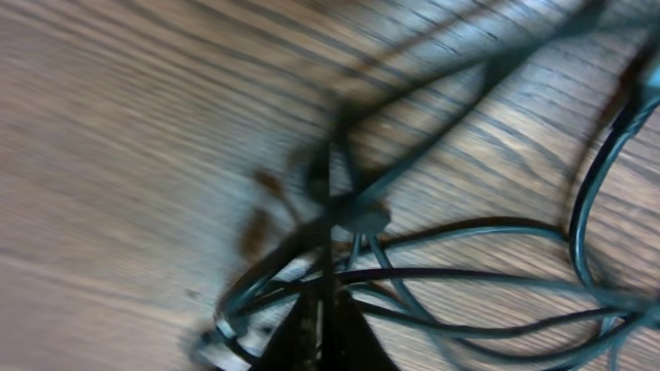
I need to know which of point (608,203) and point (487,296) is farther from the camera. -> Point (487,296)
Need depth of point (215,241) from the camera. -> 155 millimeters
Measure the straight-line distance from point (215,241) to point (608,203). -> 163 millimeters
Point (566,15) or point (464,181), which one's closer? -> Point (566,15)
